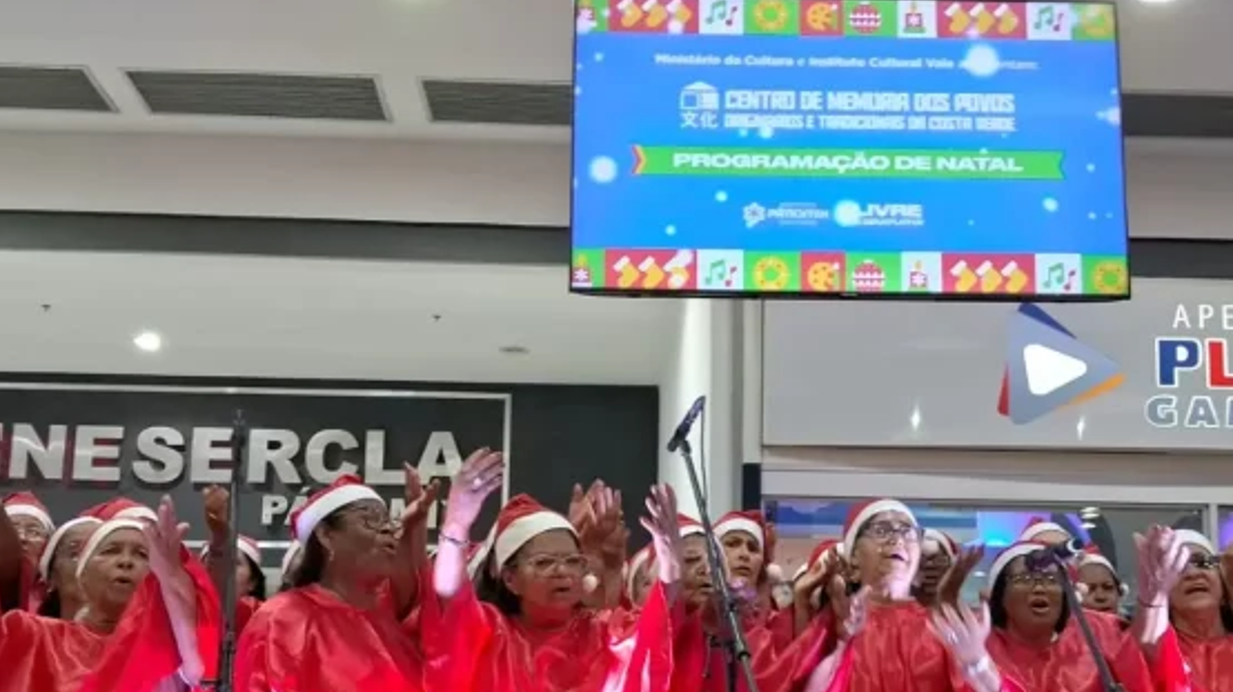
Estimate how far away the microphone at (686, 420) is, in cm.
270.8
